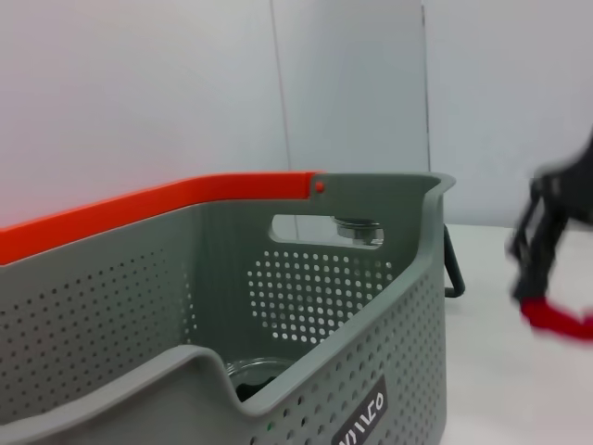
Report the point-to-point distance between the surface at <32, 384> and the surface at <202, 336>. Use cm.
16.2 cm
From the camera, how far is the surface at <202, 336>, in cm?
53.2 cm
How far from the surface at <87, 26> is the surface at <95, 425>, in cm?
37.1 cm
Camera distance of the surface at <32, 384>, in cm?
40.5 cm
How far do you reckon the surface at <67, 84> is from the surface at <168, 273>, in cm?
17.3 cm
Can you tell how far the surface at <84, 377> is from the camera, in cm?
43.9 cm
